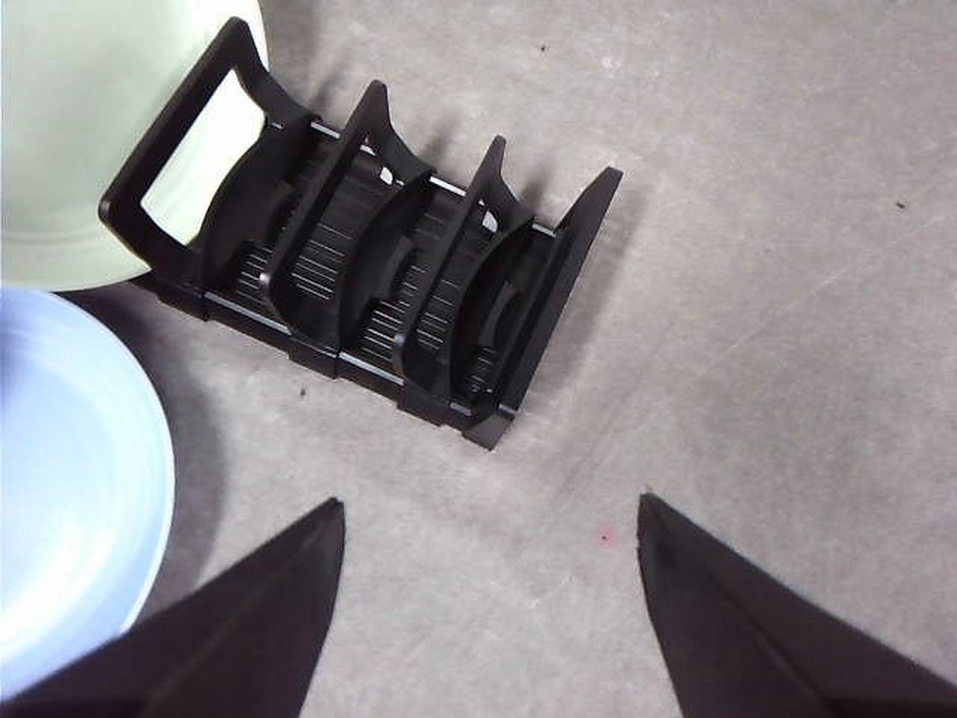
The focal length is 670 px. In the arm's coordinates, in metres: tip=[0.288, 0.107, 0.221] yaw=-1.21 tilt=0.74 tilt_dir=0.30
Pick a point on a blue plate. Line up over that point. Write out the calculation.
Blue plate: at (87, 449)
Going straight down, the gripper lands at: (462, 576)
Offset right in the picture ≈ -0.169 m
Offset up in the picture ≈ 0.052 m
Picture right, in the arm's axes = (cos(yaw), sin(yaw)) = (cos(-1.21), sin(-1.21)) = (0.353, -0.936)
Picture up, in the arm's axes = (-sin(yaw), cos(yaw)) = (0.936, 0.353)
Move = offset right · picture right + offset up · picture up = -0.169 · (0.353, -0.936) + 0.052 · (0.936, 0.353) = (-0.011, 0.177) m
Target = tip + move = (0.288, 0.107) + (-0.011, 0.177) = (0.277, 0.284) m
Length of the move = √((-0.011)² + 0.177²) = 0.177 m
Lined up before the move (within 0.02 m)? 0.177 ≥ 0.02, so no
